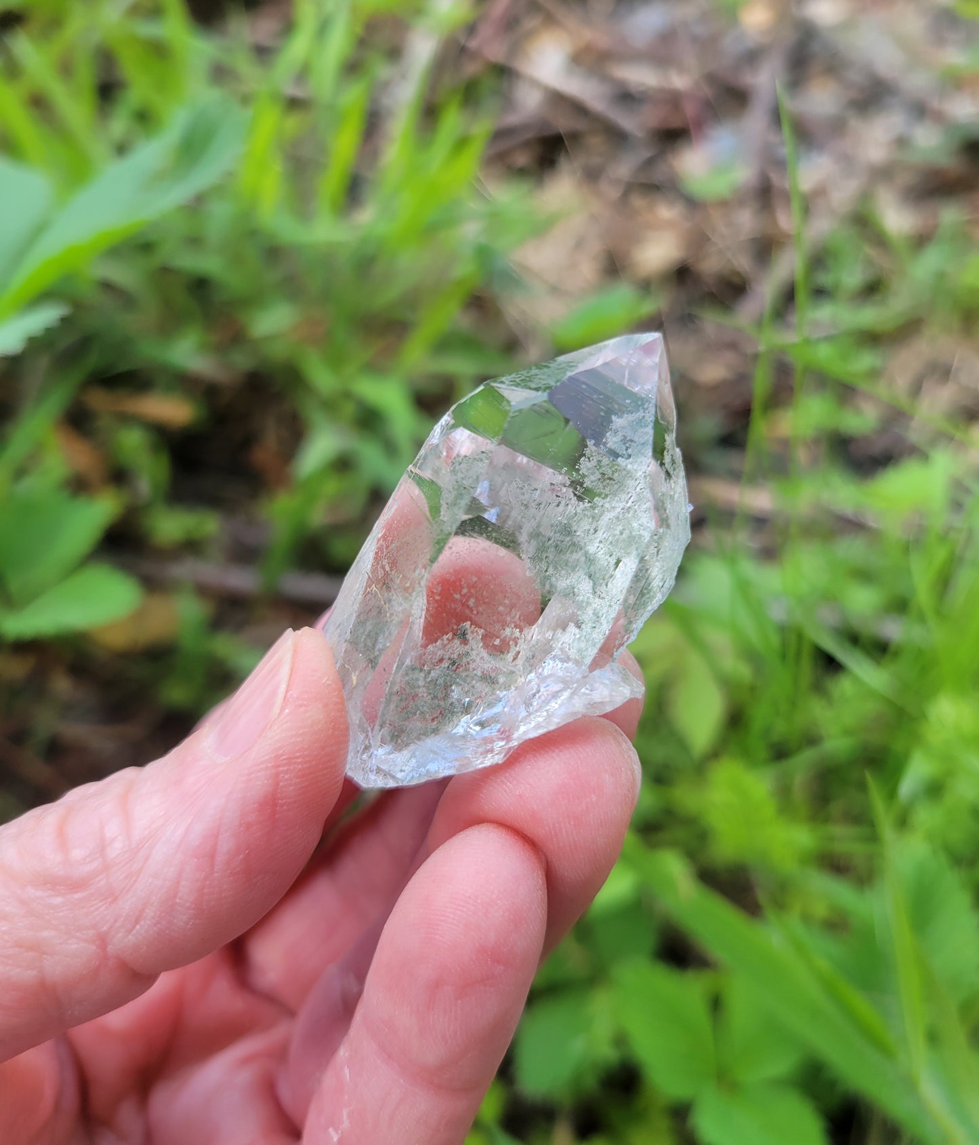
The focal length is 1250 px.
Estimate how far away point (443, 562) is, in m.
0.128
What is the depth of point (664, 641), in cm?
17.5
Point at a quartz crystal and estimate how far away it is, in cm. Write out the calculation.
Pixel: (513, 565)
Opposite edges: (369, 784), (661, 338)
Apparent span = sqrt((661 - 369)^2 + (784 - 338)^2) = 533 px
Actual span ≈ 5.5 cm
Distance = focal length * actual span / apparent span = 1250 * 5.5 / 533 = 12.9 cm
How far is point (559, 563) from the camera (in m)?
0.129
